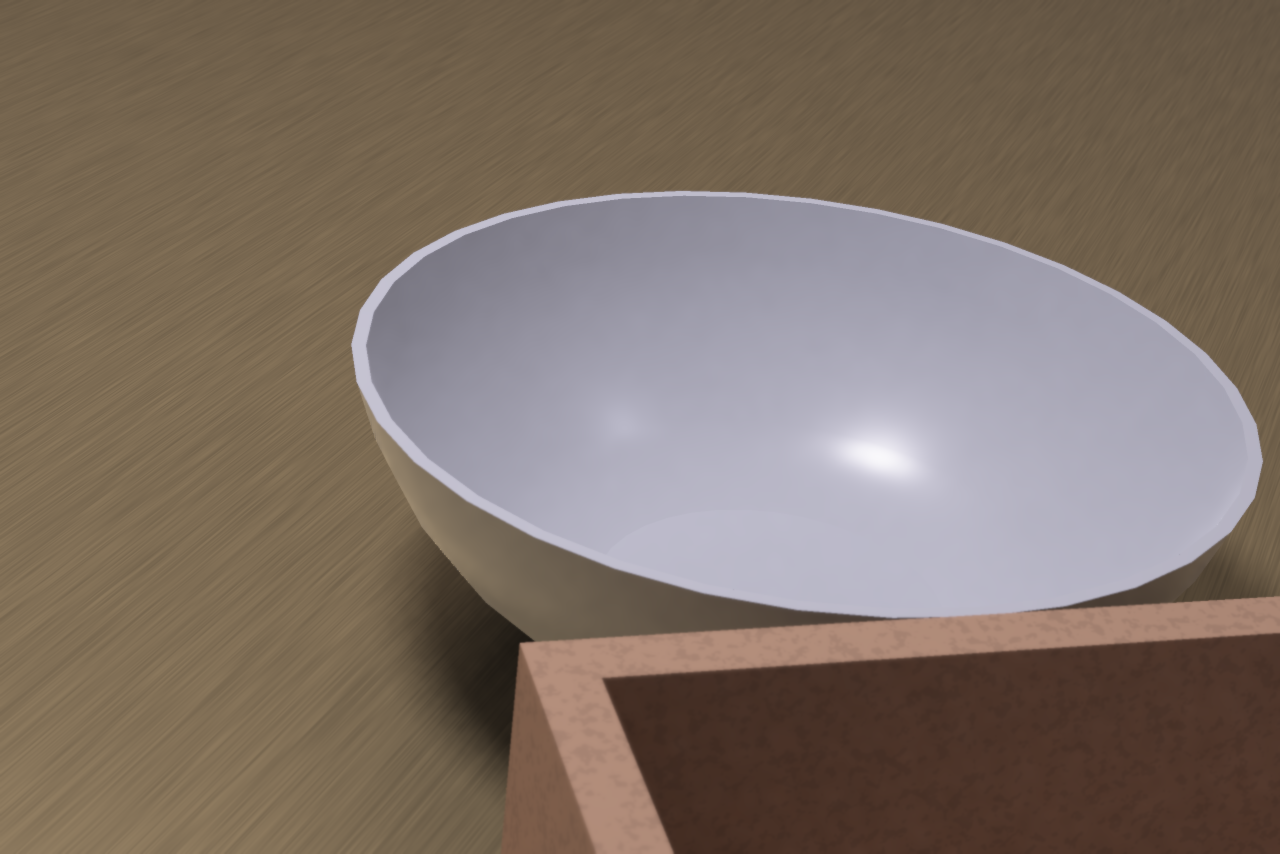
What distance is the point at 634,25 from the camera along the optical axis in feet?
2.838

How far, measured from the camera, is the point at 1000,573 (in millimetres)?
507

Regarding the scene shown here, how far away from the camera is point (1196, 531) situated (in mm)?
457

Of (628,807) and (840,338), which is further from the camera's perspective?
(840,338)

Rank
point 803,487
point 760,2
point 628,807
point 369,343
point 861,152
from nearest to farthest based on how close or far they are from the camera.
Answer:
point 628,807 < point 369,343 < point 803,487 < point 861,152 < point 760,2

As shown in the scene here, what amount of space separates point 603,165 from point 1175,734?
395 mm

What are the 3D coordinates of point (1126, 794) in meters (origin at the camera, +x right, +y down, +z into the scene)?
(0.084, 0.064, 0.380)

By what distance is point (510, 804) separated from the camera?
355 mm

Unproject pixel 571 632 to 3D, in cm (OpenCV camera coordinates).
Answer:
(-1.3, 3.9, 41.2)

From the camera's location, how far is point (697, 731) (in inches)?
13.71

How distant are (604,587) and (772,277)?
17.6 centimetres

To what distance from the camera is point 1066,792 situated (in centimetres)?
37.6

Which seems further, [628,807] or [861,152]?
[861,152]

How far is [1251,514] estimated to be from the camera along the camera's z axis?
0.563 metres

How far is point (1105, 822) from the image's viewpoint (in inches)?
15.02

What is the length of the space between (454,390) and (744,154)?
276 mm

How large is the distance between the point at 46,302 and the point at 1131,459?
29.5 centimetres

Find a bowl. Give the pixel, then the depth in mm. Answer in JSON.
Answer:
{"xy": [790, 420], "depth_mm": 547}
